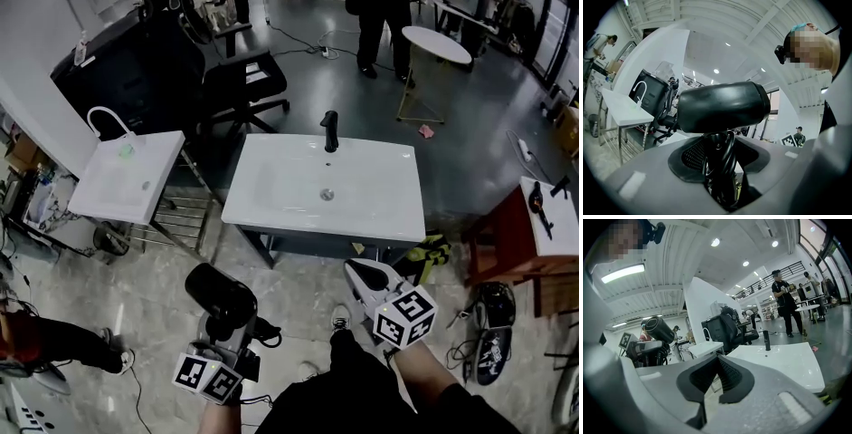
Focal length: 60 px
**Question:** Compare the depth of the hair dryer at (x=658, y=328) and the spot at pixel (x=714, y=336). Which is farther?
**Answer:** The spot at pixel (x=714, y=336) is further away.

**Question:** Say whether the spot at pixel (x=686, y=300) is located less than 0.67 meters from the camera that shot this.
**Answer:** No

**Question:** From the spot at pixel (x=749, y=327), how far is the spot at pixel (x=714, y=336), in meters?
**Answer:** It comes to 2.76 meters.

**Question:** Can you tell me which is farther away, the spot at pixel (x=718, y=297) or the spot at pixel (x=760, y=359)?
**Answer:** The spot at pixel (x=718, y=297) is further.

